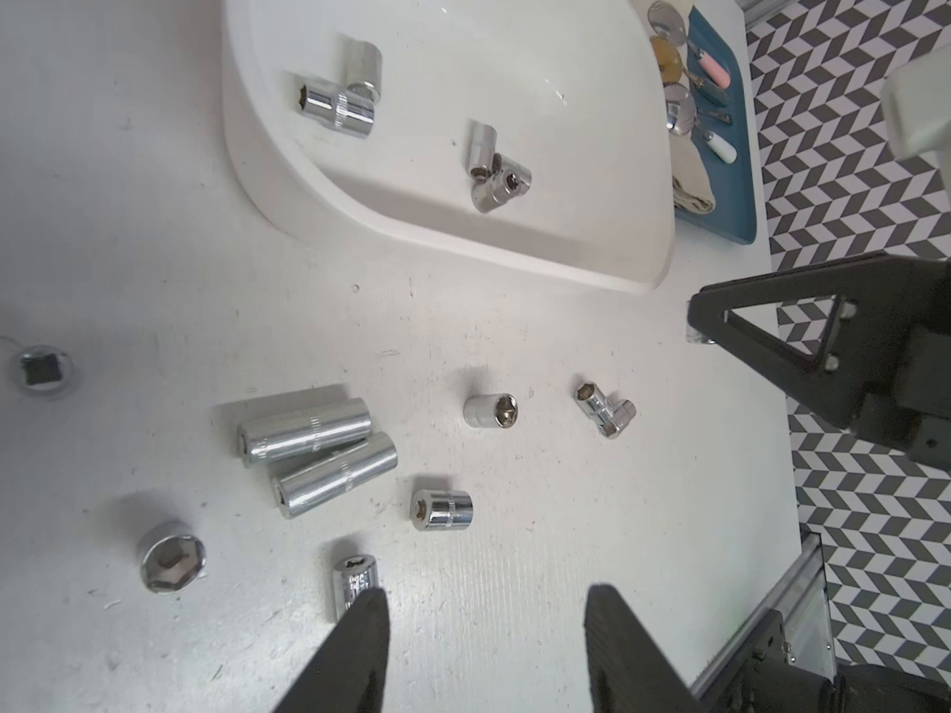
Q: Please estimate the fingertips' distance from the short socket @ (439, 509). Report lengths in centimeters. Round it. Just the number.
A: 11
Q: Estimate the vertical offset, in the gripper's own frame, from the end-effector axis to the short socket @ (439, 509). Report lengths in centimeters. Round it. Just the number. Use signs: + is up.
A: -7
